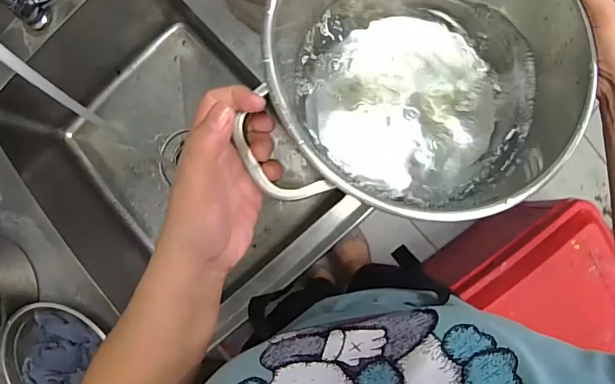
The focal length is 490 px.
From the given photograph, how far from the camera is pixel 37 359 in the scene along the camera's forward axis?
0.549m

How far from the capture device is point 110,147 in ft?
2.973

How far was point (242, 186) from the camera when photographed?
14.62 inches

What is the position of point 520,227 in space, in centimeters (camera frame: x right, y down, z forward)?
(47.0, 9.0, 101.7)

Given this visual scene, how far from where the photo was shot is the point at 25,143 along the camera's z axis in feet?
2.364

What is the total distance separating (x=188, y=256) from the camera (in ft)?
1.029

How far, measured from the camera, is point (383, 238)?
1.502 meters

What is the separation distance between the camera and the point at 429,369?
28.3 cm

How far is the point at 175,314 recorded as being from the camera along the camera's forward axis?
33.5cm

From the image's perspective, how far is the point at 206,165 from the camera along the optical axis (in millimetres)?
286
